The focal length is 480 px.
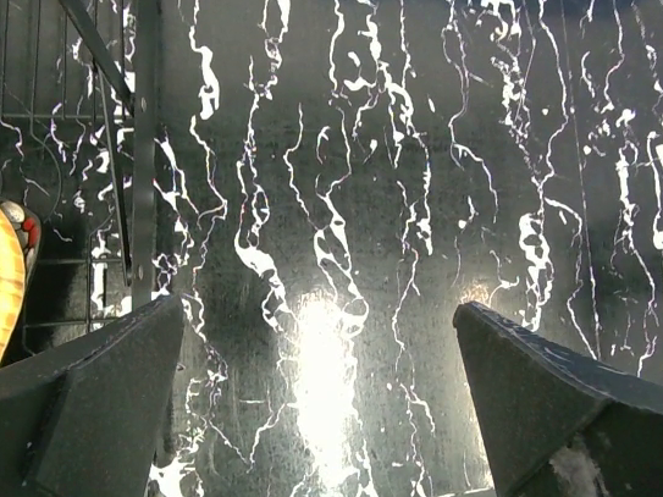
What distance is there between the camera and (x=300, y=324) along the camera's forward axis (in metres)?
0.328

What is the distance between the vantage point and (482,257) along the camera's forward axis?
0.365 meters

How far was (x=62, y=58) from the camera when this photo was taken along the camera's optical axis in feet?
1.017

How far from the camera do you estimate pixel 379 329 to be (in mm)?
340

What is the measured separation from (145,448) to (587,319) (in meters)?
0.366

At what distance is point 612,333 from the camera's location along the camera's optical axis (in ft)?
1.259

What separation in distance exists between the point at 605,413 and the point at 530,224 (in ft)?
1.076

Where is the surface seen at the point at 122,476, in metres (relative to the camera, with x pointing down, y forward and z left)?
(0.049, 0.100, 0.044)

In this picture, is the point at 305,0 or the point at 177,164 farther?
the point at 305,0

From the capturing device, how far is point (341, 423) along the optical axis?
326mm

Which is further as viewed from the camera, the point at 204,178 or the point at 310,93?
the point at 310,93

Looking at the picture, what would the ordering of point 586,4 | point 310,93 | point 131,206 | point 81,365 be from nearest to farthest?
point 81,365, point 131,206, point 310,93, point 586,4

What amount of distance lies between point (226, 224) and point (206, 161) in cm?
4.5

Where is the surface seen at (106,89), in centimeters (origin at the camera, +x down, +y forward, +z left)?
(-10.6, 31.4, 15.0)

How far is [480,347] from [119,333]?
0.091m

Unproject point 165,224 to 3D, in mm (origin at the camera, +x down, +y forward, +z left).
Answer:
(-16, 315, 110)

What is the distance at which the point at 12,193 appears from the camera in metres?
0.295

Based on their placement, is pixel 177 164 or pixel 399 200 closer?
pixel 177 164

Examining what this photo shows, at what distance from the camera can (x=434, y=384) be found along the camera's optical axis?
34.5cm

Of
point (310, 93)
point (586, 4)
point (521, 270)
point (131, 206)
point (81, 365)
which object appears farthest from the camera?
point (586, 4)

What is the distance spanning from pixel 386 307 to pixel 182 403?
152 mm

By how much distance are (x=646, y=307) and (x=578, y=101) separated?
0.596 ft

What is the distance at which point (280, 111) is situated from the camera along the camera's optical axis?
0.341 metres
